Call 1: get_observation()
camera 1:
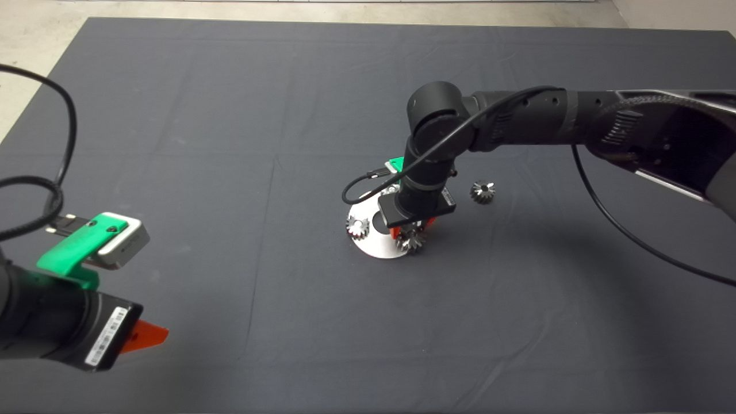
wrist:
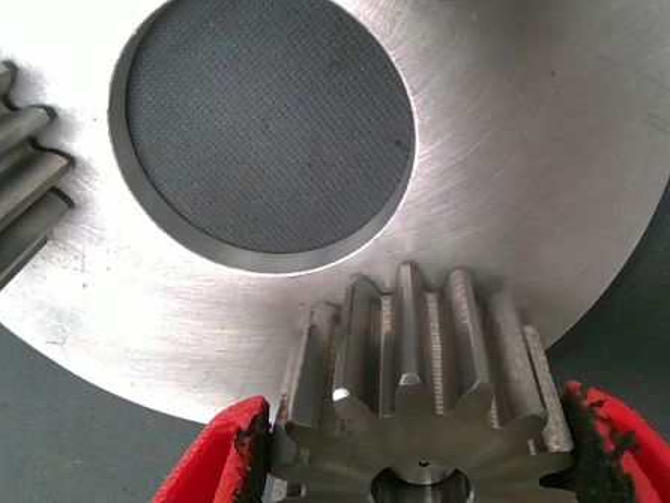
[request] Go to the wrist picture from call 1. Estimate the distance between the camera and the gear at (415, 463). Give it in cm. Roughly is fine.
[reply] 8 cm
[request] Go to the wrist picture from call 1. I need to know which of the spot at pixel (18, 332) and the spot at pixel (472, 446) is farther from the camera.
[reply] the spot at pixel (18, 332)
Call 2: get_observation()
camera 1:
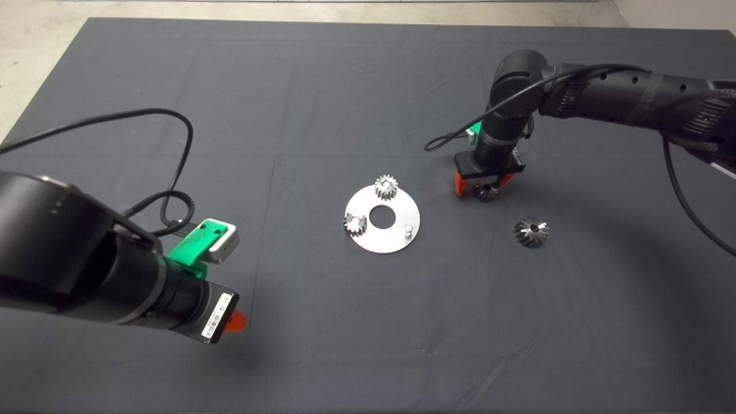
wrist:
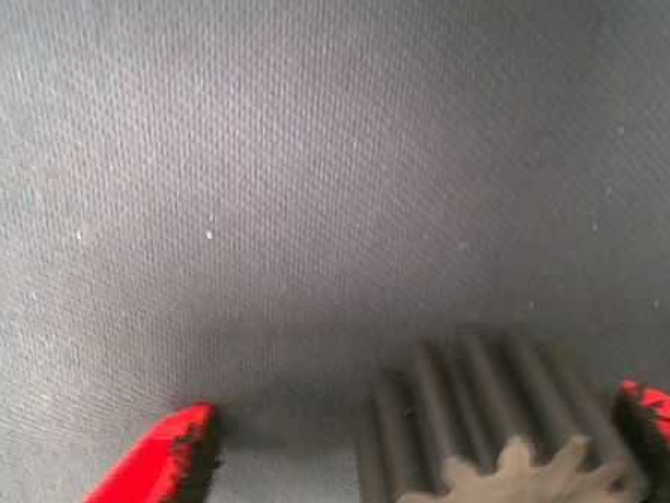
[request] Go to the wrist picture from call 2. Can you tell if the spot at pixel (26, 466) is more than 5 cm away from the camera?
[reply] yes
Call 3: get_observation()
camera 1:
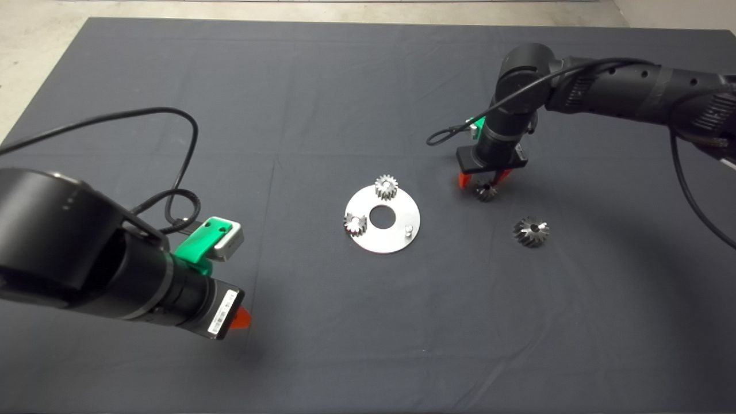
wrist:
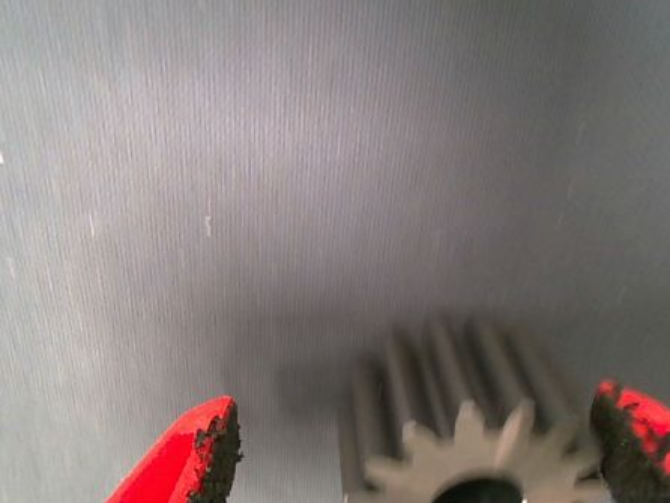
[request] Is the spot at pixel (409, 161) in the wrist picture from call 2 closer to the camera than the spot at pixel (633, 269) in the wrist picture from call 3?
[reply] yes
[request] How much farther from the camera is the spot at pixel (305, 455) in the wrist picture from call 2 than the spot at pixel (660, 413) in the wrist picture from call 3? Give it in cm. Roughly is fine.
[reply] 3 cm
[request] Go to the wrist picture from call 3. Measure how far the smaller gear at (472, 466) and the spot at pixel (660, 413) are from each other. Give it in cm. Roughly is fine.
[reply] 3 cm
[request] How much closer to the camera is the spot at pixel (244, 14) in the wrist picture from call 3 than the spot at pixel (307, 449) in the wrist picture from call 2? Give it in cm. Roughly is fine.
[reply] 2 cm
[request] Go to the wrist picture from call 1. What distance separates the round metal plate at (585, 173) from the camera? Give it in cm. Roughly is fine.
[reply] 10 cm
